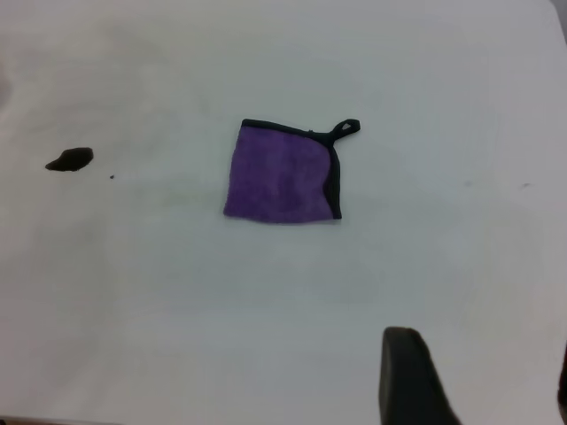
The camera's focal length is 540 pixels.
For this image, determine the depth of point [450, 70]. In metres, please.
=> 0.642
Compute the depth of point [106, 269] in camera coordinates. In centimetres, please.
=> 51.6
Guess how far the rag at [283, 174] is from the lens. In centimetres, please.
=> 56.5
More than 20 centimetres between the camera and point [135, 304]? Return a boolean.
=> True
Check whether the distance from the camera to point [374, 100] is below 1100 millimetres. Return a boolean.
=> True
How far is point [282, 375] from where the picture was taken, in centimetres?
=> 46.5
